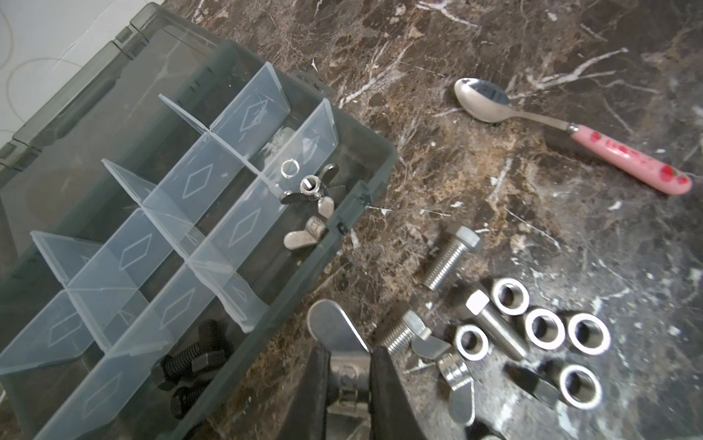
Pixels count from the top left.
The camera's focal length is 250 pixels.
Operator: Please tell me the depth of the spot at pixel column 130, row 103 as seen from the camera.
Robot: Looks like 29.8 centimetres.
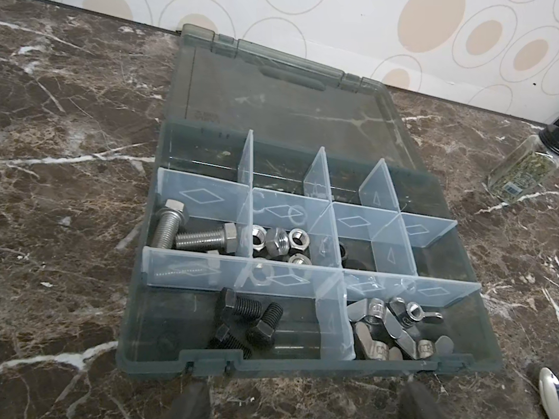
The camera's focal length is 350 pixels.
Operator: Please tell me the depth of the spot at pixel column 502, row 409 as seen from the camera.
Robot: Looks like 32.1 centimetres.
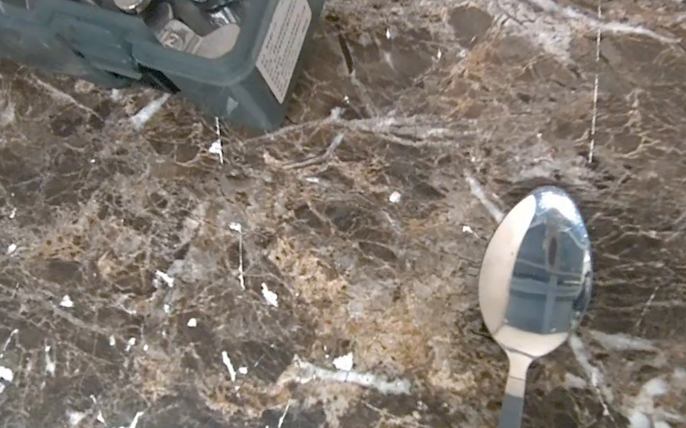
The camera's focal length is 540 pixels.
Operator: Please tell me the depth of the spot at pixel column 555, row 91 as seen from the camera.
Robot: Looks like 19.5 centimetres.
